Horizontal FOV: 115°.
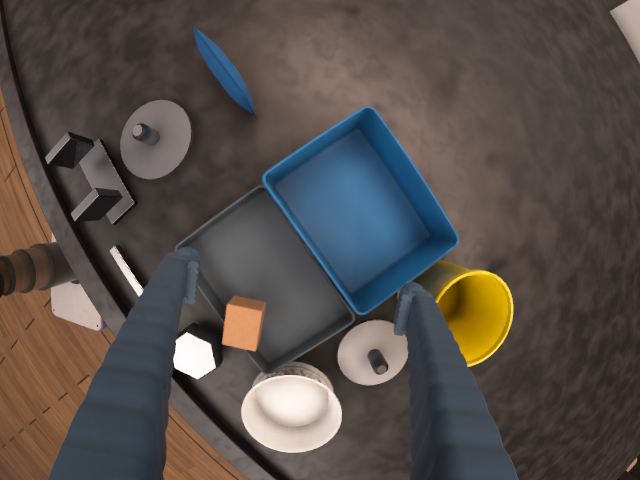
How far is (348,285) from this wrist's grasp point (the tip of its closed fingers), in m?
0.122

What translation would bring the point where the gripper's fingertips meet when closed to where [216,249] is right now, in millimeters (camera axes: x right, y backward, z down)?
(-112, -94, -35)

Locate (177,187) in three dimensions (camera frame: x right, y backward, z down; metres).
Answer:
(-0.188, -0.387, -0.069)

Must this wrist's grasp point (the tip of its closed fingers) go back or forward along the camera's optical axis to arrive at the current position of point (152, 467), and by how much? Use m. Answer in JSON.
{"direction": "back", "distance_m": 0.249}

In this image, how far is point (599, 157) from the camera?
41.8 centimetres

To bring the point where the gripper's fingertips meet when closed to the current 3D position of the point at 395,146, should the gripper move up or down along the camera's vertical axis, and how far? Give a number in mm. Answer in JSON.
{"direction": "up", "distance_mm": 147}

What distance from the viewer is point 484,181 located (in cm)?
40.9

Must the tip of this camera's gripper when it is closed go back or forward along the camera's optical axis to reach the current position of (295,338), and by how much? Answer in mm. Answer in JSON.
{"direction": "forward", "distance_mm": 109}

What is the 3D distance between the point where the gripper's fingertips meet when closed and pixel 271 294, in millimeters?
113

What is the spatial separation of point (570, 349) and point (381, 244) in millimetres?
443

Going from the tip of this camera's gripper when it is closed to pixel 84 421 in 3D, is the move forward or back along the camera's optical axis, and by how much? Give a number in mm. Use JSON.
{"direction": "back", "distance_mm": 248}

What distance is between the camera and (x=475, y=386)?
10.7cm

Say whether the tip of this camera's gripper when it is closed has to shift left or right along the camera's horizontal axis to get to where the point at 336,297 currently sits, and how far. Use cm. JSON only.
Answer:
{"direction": "right", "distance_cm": 4.2}

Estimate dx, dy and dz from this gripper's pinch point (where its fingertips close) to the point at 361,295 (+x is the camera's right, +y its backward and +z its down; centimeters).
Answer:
(7.1, -8.2, 2.0)

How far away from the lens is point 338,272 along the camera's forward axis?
0.403m

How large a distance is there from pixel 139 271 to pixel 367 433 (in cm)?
41.8

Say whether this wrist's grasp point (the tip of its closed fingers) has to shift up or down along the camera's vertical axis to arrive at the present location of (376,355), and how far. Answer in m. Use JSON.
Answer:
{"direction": "down", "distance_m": 0.101}

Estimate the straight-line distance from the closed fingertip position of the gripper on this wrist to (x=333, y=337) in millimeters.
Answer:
148

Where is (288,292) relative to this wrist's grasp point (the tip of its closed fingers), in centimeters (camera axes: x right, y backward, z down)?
(-2.0, -10.4, 2.0)

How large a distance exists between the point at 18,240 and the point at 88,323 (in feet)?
2.685
